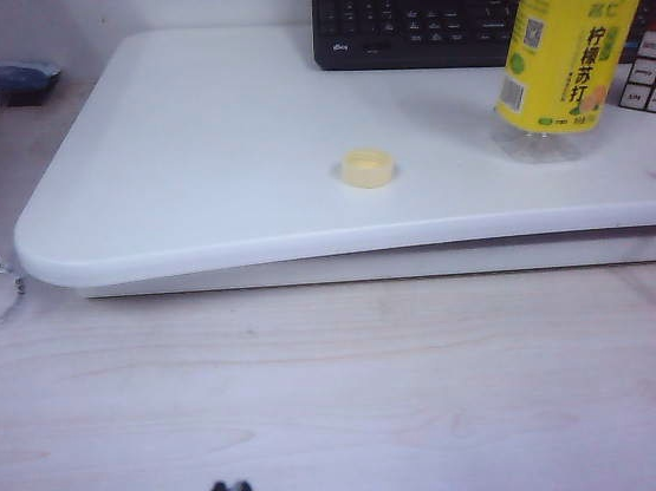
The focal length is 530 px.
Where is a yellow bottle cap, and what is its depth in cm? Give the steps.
Location: (368, 169)
Edge pixels: (339, 168), (393, 168)
Span in the image = 393 − 339 = 54 px
True span ≈ 3.4 cm
Distance from the camera = focal length × true span ÷ span in the image = 530 × 3.4 ÷ 54 = 33.4 cm
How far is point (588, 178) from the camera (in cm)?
34.5
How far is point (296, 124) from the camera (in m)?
0.427
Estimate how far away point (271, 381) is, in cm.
29.6
